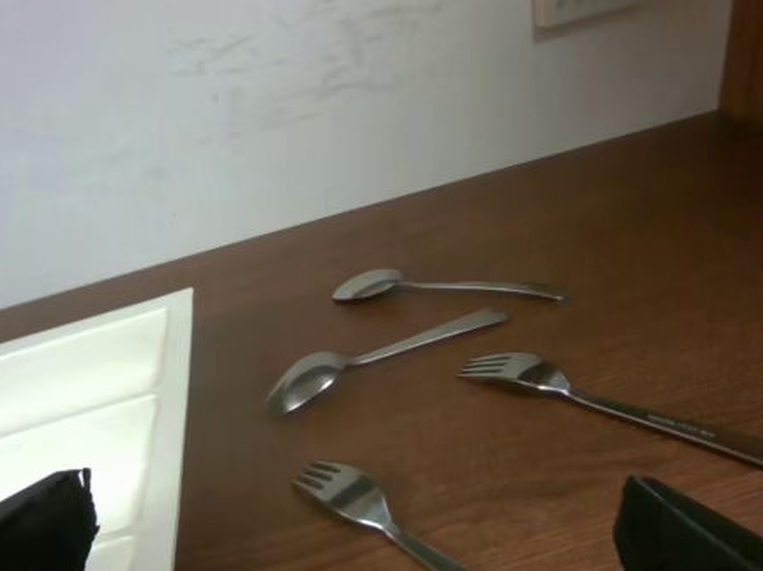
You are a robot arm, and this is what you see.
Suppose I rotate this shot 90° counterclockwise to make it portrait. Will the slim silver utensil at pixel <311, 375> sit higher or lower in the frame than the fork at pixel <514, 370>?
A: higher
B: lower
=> B
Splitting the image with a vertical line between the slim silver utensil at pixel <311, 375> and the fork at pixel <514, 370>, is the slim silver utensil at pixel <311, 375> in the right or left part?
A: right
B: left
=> B
